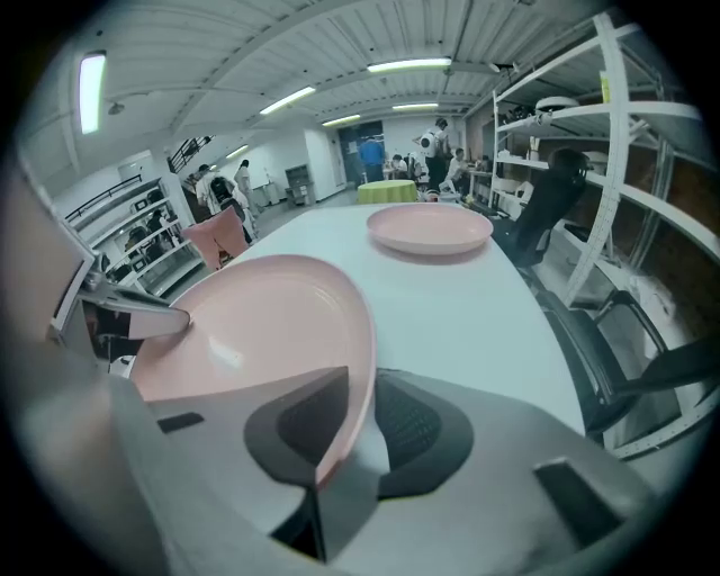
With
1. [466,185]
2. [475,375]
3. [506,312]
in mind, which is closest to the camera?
[475,375]

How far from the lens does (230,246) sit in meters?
1.726

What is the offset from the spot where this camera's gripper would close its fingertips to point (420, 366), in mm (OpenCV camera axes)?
(61, 20, 30)

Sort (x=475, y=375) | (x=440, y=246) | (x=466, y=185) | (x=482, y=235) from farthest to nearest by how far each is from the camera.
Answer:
1. (x=466, y=185)
2. (x=482, y=235)
3. (x=440, y=246)
4. (x=475, y=375)

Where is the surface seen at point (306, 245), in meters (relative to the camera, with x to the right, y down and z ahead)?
(-0.124, -0.090, 0.382)

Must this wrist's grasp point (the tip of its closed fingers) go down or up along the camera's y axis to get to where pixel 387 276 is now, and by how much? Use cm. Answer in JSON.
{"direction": "up", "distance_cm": 6.5}

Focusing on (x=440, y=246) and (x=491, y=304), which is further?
(x=440, y=246)

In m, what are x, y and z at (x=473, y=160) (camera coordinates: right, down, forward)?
(3.272, -3.578, 3.695)

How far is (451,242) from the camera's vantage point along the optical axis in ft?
0.969

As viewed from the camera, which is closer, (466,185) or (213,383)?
(213,383)

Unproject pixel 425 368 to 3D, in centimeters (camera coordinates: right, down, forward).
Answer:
(5.8, 7.4, 13.4)

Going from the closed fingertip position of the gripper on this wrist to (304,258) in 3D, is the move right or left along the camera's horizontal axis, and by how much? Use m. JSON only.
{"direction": "left", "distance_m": 0.050}

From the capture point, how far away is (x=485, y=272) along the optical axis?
0.217 m

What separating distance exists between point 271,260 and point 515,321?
0.283 meters

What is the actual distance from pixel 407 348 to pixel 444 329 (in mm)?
45

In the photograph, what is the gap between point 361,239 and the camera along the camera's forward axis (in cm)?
35.8

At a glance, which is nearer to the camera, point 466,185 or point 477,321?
point 477,321

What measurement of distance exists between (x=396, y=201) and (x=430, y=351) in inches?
64.39

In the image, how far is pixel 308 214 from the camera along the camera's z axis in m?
0.649

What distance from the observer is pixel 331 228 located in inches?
17.63

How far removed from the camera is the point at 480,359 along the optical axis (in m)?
0.128

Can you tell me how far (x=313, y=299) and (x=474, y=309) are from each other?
0.177m

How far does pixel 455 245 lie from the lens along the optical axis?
234 millimetres

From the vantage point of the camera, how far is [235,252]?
180.9 centimetres

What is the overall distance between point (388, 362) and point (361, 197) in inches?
70.69

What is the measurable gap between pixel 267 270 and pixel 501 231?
1.551m

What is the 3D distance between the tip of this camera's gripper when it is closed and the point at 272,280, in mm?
129
